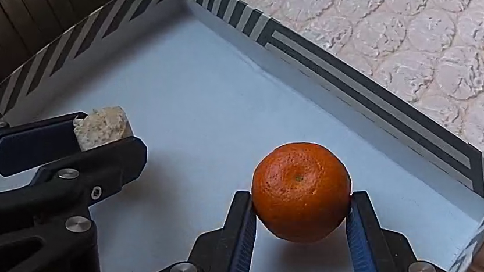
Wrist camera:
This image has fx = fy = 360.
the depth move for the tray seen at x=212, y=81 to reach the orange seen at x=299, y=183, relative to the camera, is closer
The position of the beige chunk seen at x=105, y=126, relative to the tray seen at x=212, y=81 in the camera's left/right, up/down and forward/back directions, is 1.4in left, 0.9in down and 2.0in back.
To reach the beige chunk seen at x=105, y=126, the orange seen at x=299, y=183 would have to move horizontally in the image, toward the left.
